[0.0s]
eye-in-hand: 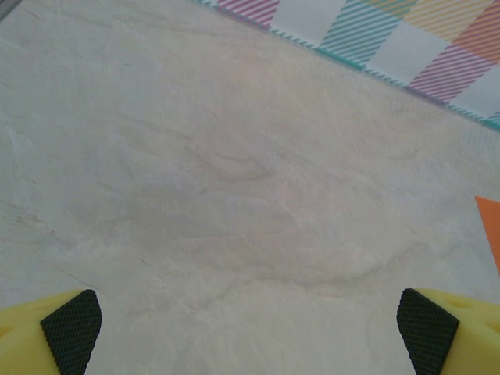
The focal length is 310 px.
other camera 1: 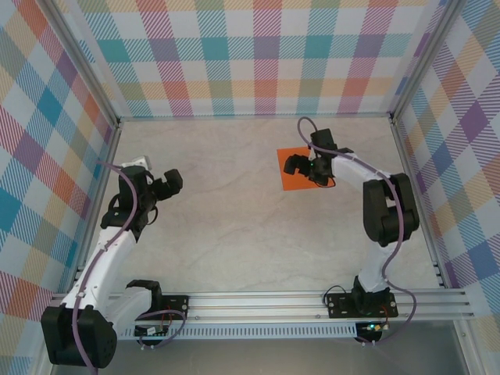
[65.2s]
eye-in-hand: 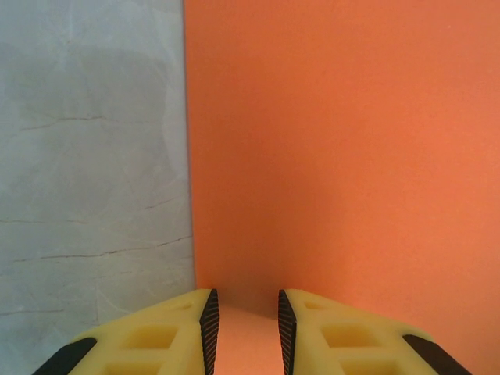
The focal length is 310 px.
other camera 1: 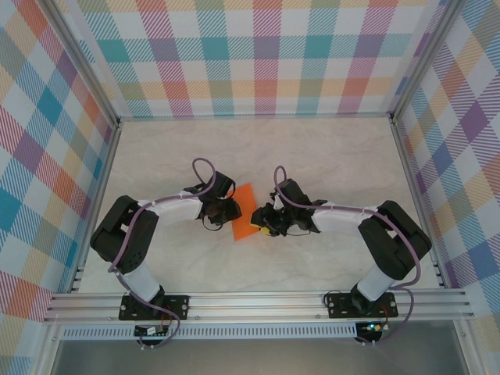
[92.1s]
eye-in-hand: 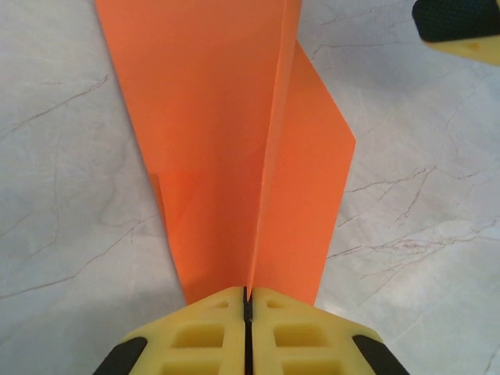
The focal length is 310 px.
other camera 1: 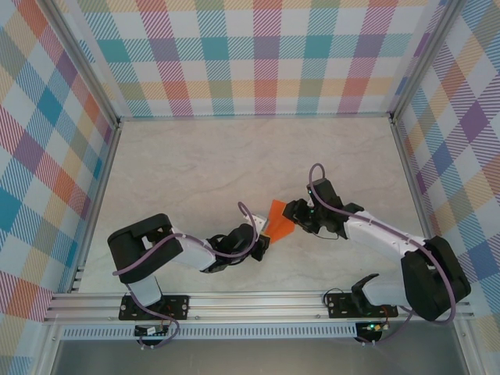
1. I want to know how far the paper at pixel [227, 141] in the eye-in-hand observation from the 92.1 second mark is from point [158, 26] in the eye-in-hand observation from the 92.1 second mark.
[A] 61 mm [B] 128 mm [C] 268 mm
A
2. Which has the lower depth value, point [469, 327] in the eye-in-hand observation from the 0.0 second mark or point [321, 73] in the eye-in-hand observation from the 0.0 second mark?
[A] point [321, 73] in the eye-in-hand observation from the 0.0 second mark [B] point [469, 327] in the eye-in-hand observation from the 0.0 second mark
B
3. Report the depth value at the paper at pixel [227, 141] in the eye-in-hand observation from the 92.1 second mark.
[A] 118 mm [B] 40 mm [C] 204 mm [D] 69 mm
A
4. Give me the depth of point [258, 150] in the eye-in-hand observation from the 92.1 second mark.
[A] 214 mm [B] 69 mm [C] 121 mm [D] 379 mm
C
